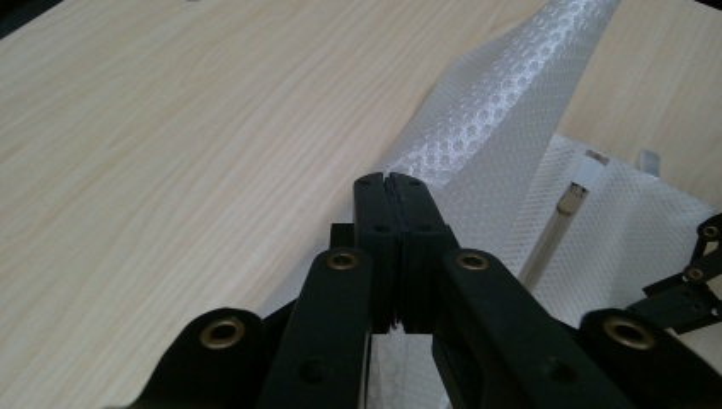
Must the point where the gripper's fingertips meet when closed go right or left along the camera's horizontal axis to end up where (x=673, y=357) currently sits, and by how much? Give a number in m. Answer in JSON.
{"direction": "right", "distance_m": 0.036}

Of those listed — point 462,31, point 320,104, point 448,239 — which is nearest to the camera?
point 448,239

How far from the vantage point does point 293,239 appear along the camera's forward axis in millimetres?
241

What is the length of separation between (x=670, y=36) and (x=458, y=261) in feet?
1.28

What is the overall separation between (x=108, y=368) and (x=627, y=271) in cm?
31.8

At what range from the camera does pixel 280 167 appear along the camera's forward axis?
0.864ft

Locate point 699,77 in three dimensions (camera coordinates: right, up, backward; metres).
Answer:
(0.279, 0.105, -0.304)

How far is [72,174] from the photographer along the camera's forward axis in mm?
262

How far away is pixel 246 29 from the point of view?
323 mm

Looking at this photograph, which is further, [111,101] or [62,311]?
[111,101]

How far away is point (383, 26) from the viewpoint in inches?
12.84

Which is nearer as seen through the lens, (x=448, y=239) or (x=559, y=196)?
(x=448, y=239)

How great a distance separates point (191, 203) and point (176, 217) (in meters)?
0.01

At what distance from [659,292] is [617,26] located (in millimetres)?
256

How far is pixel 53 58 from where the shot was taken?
1.015 ft

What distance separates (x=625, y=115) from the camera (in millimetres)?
287

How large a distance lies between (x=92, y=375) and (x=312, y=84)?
24.1 cm

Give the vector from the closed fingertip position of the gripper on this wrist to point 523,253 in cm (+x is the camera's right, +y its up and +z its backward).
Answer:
(9.4, -2.9, -12.5)

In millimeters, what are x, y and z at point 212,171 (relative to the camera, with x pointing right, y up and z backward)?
(-106, 24, -262)

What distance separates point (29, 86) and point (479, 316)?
0.39 m

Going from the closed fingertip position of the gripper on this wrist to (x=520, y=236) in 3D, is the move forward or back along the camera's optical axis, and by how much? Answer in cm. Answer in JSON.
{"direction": "forward", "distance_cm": 12.9}

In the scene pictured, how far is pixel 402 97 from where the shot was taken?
0.29 meters

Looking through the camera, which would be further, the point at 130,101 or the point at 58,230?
the point at 130,101

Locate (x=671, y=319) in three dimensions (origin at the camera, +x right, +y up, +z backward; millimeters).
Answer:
(162, -60, -191)

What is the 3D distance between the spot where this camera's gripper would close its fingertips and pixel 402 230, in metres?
0.03

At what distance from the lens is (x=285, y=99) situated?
290 mm

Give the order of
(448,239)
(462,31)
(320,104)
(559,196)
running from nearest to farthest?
(448,239) → (559,196) → (320,104) → (462,31)
